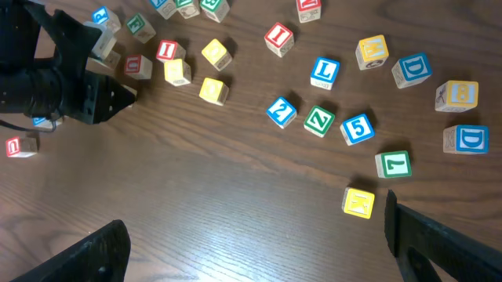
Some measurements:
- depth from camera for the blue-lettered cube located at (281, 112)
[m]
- About 0.338 m from the camera.
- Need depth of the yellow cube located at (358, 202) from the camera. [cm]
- Roughly 30.4 cm.
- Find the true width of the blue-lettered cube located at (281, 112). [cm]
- Somewhere near 3.3 cm.
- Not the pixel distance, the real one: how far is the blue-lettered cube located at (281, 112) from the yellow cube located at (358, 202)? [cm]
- Around 14.6 cm.
